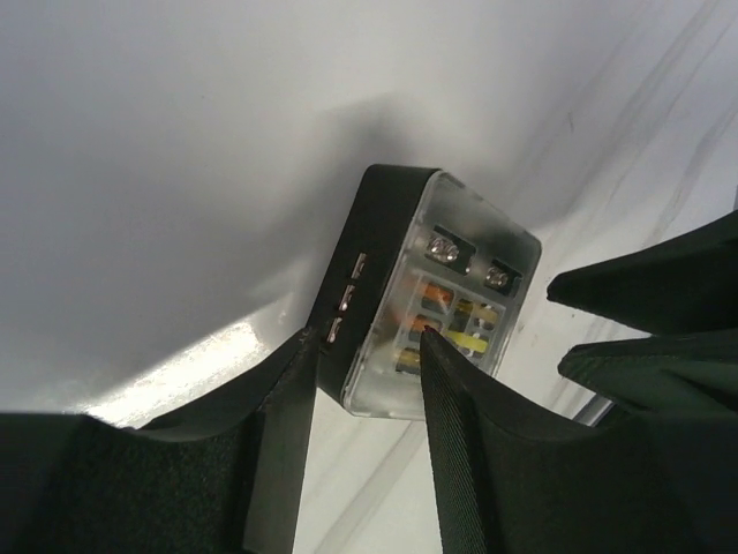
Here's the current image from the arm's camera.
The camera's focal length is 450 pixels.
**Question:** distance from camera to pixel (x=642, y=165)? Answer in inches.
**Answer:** 13.1

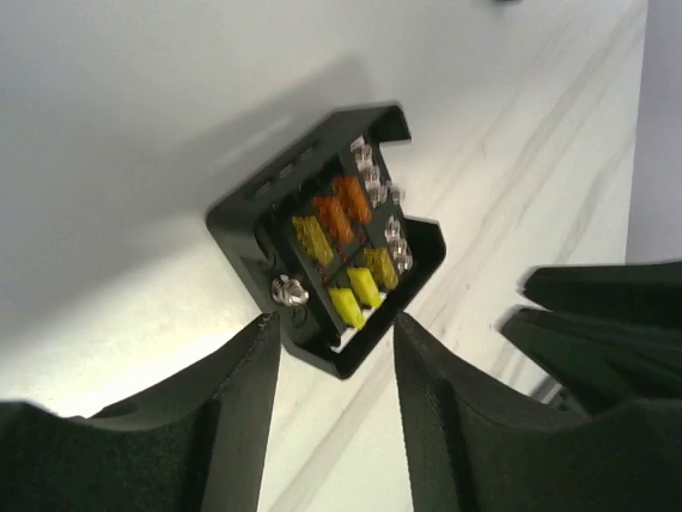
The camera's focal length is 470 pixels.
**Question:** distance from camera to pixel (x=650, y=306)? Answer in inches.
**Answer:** 5.8

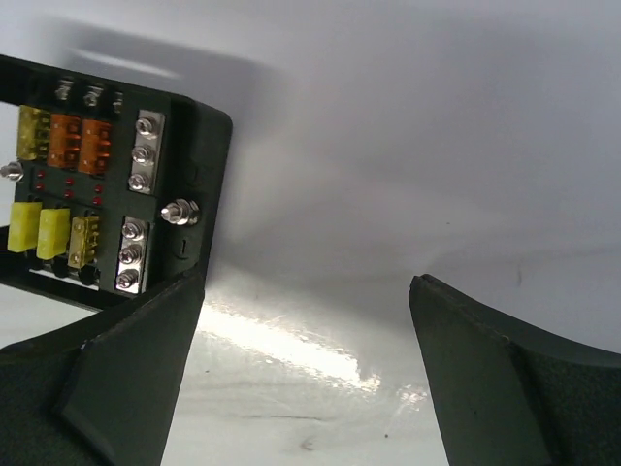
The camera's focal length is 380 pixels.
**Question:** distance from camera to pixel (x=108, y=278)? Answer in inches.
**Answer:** 5.9

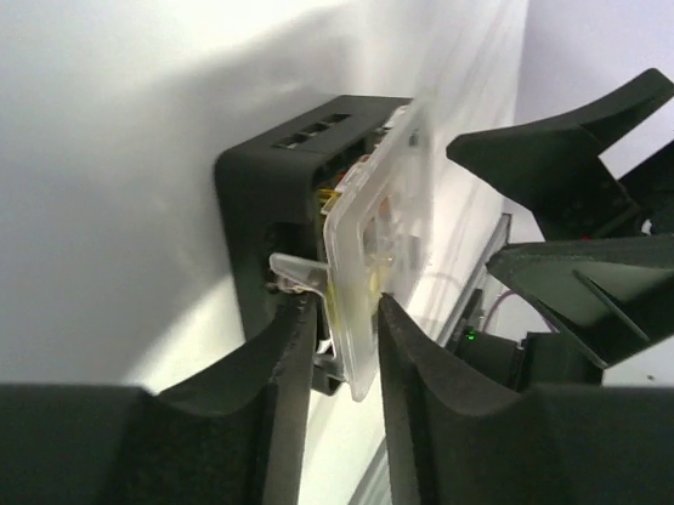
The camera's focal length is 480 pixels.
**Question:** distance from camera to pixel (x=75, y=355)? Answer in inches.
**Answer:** 4.4

